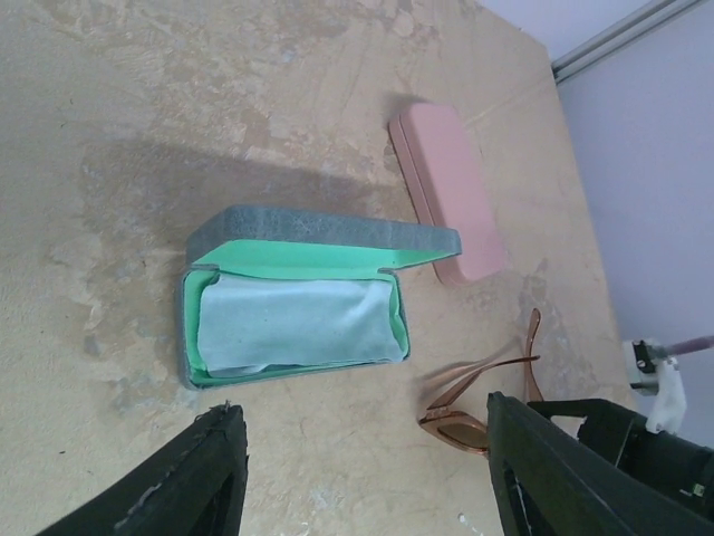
What distance is the surface at (56, 191) from the camera at? (Unit: centimetres)
Looks like 22.1 centimeters.
Which sits closer to the camera, the surface at (125, 303) or the surface at (518, 472), in this frame?
Should be the surface at (518, 472).
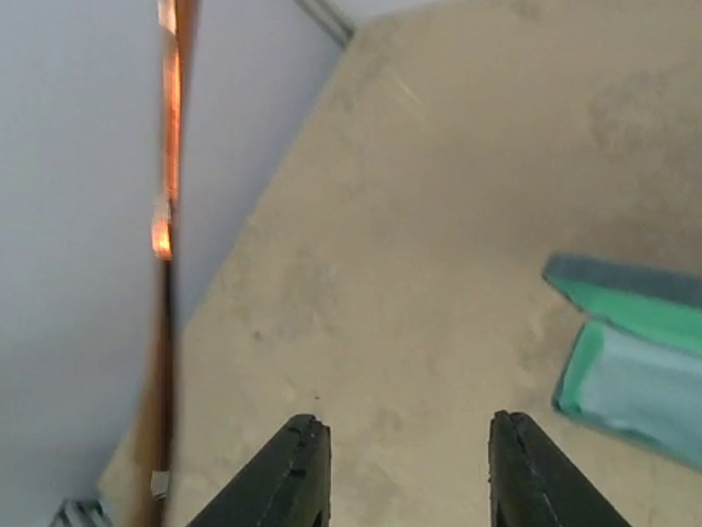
What distance is the surface at (123, 114) from the camera at? (Unit: centimetres)
Looks like 74.5 centimeters.
Which sits closer to the camera, the surface at (20, 218) or the surface at (223, 506), in this frame?
Should be the surface at (223, 506).
